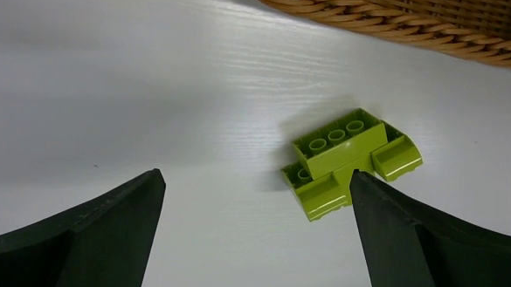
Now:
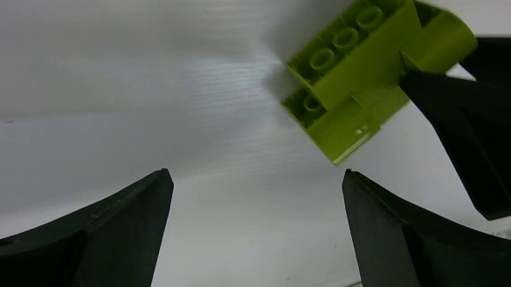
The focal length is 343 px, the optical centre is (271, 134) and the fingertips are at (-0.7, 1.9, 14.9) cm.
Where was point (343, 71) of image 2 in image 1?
[331, 155]
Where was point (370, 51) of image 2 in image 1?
[351, 147]
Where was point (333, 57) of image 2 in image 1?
[325, 144]
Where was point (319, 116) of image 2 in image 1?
[307, 182]
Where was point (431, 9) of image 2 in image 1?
[396, 132]
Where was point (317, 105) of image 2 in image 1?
[307, 175]
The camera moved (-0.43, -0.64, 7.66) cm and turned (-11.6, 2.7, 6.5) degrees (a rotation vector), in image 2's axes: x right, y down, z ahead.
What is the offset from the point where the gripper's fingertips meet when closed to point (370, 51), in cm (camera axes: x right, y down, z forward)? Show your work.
Same point in image 1: (351, 147)
Lens distortion: small
Without the rotation = (351, 147) rotated by (11.6, -2.7, -6.5) degrees = (332, 69)
Disparity in x = 332 − 370 = -38 px
Pixels from centre = 332 − 271 = 61 px
Depth = (focal length × move right − pixels from centre × move ahead) ÷ disparity = (343 × (-0.43) − 61 × 7.66) ÷ (-38) = (-147.49 − 467.26) ÷ (-38) = -614.75 ÷ (-38) = 16.2 cm
Right of the camera = (x − centre x) × depth ÷ focal length = (370 − 271) × 16.2 ÷ 343 = 4.7 cm
Down from the camera = (y − centre y) × depth ÷ focal length = (51 − 134) × 16.2 ÷ 343 = -3.9 cm
Offset = (right, down, depth) − fingertips = (4.7, -3.9, 16.2) − (-0.7, 1.9, 14.9) = (5.4, -5.8, 1.3) cm
Between the fingers? no
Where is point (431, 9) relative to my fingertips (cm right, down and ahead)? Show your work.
Same point in image 1: (396, 132)
Lens distortion: small
Without the rotation = (396, 132) rotated by (11.6, -2.7, -6.5) degrees = (376, 49)
Disparity in x = 376 − 431 = -55 px
Pixels from centre = 376 − 271 = 105 px
Depth = (focal length × move right − pixels from centre × move ahead) ÷ disparity = (343 × (-0.43) − 105 × 7.66) ÷ (-55) = (-147.49 − 804.3) ÷ (-55) = -951.79 ÷ (-55) = 17.3 cm
Right of the camera ≈ 8.2 cm
Down from the camera ≈ -6.4 cm
Offset = (right, down, depth) − fingertips = (8.2, -6.4, 17.3) − (-0.7, 1.9, 14.9) = (8.9, -8.3, 2.4) cm
Between the fingers? no
